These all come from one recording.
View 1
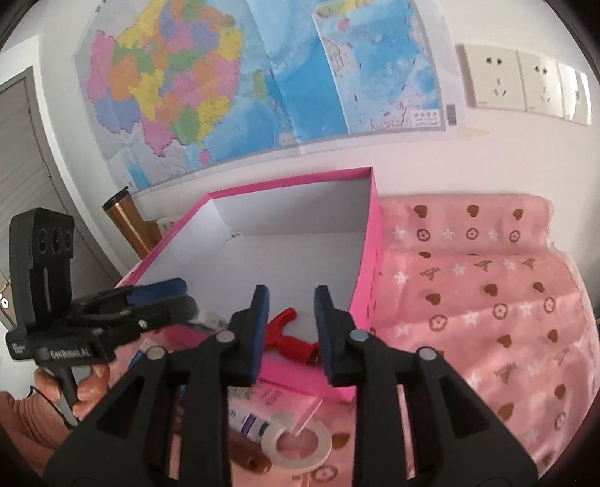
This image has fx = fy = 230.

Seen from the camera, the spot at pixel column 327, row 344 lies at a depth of 8.3 cm.
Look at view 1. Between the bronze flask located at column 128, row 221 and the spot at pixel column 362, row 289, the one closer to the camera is the spot at pixel column 362, row 289.
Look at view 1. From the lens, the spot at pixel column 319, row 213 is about 34.1 cm away.
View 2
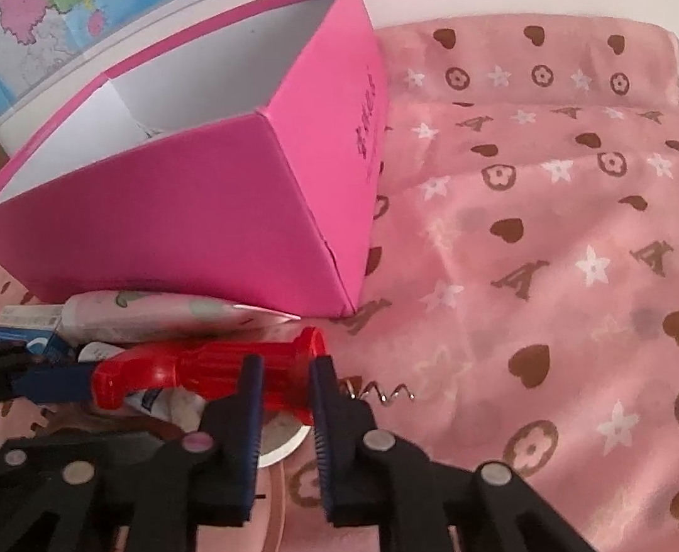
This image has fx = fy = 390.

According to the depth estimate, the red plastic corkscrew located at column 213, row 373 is 13.2 cm from the camera.
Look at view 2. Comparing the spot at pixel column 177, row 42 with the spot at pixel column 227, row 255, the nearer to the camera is the spot at pixel column 227, row 255.
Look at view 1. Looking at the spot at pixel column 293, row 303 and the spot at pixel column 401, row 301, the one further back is the spot at pixel column 293, row 303.
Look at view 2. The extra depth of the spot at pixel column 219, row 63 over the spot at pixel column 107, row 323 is 13.9 cm.
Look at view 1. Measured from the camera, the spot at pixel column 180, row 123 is 37.4 cm away.
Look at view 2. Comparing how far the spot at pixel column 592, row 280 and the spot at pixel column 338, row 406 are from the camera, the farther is the spot at pixel column 592, row 280.
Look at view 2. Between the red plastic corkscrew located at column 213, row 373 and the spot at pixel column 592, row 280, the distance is 16.7 cm.
